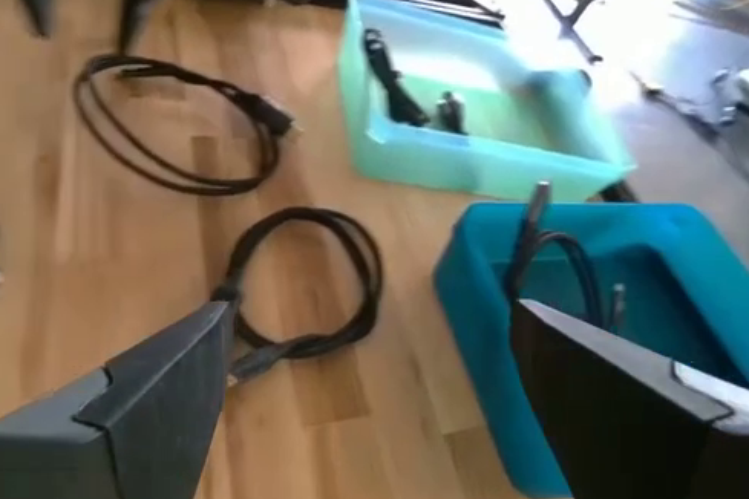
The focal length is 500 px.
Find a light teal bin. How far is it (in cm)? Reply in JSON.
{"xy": [542, 136], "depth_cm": 54.3}
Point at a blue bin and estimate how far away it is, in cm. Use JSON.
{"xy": [706, 319], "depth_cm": 42.2}
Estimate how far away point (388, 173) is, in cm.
41.6
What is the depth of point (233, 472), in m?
0.258
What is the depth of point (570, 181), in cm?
44.1
